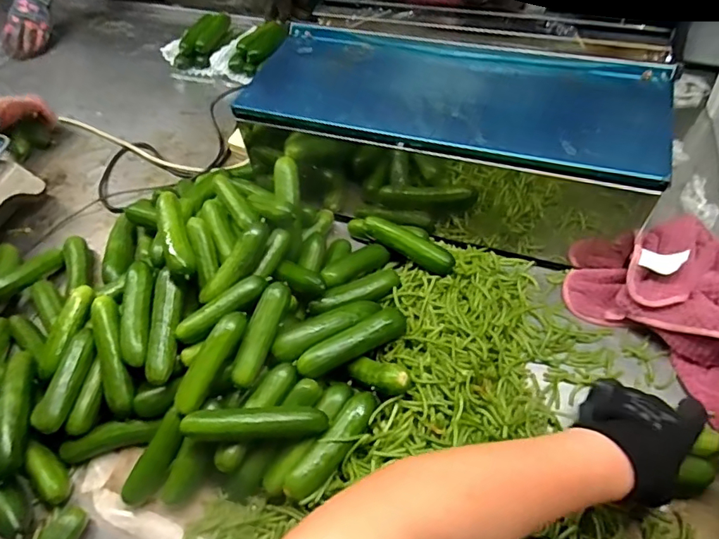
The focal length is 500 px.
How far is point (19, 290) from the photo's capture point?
641mm

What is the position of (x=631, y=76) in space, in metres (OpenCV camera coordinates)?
(0.315, -0.224, 0.578)

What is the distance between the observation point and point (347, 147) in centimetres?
67.4

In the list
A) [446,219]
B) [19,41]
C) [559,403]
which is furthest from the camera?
[19,41]

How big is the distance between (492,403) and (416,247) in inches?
8.09

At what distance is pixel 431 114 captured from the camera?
1.845ft

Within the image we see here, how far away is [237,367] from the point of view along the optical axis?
494 millimetres

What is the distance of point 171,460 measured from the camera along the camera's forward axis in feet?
1.599

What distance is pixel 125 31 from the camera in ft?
3.537

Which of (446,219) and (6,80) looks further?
(6,80)

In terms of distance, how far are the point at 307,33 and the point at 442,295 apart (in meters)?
0.405

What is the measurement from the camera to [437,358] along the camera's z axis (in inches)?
20.73

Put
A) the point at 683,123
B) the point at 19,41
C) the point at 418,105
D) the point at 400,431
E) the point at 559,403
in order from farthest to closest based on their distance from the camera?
the point at 19,41 > the point at 683,123 > the point at 418,105 > the point at 559,403 > the point at 400,431

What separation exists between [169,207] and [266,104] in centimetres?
17.1

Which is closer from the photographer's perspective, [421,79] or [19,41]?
[421,79]

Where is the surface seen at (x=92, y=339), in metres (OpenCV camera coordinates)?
(-0.285, 0.075, 0.532)

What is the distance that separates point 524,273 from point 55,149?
78.3 centimetres

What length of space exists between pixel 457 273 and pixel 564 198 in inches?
7.95

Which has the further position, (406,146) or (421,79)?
(421,79)

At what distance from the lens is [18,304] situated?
0.656 meters

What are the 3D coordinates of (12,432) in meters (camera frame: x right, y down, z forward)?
(-0.339, 0.159, 0.488)

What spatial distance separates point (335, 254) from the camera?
0.623 m

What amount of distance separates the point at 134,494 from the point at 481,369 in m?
0.371
